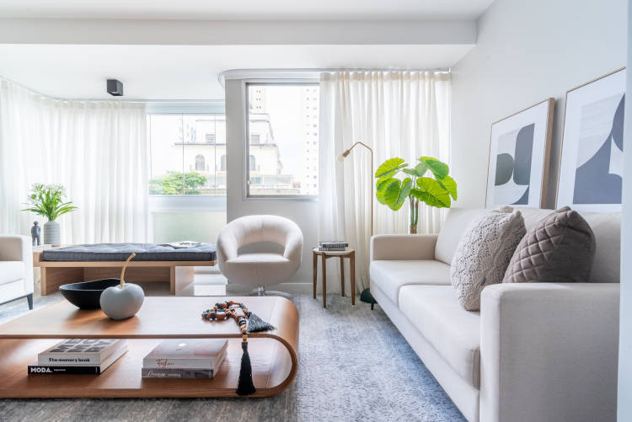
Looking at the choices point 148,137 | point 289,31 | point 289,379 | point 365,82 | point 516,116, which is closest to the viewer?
point 289,379

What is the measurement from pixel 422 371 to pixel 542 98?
187cm

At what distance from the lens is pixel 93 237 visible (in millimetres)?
4953

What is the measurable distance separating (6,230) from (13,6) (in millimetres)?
2320

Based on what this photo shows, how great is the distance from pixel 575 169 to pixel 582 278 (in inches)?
38.1

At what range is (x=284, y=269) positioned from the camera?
10.8ft

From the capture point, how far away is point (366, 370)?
206cm

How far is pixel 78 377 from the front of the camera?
69.9 inches

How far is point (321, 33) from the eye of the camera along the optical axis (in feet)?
11.2

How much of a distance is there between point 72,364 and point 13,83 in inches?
157

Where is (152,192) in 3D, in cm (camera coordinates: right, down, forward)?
(-230, -26, 527)

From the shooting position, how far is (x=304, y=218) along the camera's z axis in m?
4.14

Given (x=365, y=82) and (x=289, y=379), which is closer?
(x=289, y=379)

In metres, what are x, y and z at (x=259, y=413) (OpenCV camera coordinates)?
(-0.24, 0.88, 1.61)

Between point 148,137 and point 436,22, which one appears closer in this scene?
point 436,22

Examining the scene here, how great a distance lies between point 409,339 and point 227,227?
6.97ft

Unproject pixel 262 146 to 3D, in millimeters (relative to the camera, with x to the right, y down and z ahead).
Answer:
(-606, -725, 4223)

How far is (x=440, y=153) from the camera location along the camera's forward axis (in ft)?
13.2

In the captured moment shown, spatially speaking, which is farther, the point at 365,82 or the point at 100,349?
the point at 365,82

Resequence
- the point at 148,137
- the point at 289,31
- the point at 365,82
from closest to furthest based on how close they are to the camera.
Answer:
the point at 289,31
the point at 365,82
the point at 148,137

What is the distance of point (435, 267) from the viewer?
2.69 m

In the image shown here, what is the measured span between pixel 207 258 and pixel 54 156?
287 cm

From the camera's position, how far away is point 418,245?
315cm
